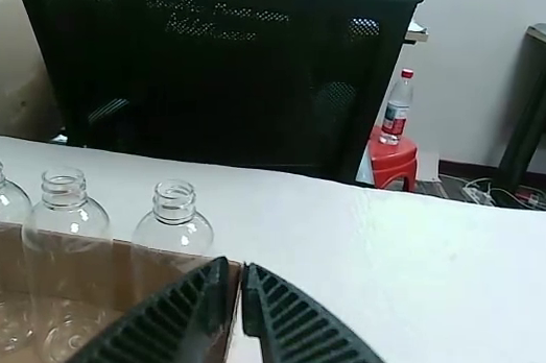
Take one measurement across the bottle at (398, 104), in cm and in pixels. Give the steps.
Physical size ≈ 22.1 cm
Edge pixels: (387, 143), (409, 69)
Apparent size = sqrt((409 - 387)^2 + (143 - 69)^2) = 77 px
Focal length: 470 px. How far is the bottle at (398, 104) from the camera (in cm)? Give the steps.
Depth = focal length * physical size / apparent size = 470 * 22.1 / 77 = 134.9 cm
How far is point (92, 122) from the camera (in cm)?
69.0
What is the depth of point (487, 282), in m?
0.367
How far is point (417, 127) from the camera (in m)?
2.186
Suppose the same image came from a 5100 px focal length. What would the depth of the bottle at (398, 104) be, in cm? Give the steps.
Depth = focal length * physical size / apparent size = 5100 * 22.1 / 77 = 1463.8 cm
